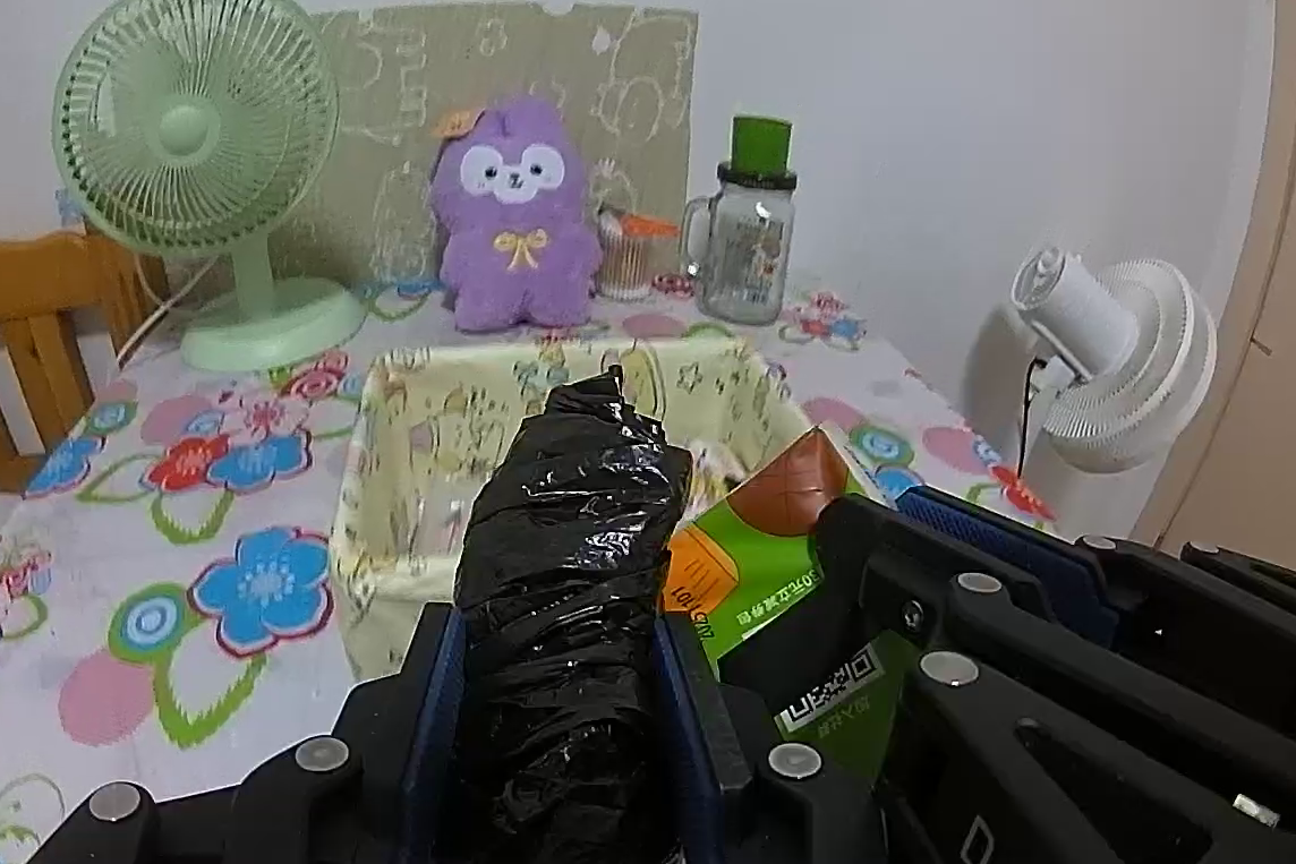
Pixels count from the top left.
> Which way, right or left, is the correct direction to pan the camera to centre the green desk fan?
left
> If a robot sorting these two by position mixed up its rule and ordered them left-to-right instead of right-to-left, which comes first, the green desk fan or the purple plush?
the green desk fan
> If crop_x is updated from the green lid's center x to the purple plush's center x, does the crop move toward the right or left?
left
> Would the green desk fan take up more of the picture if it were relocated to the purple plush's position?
no
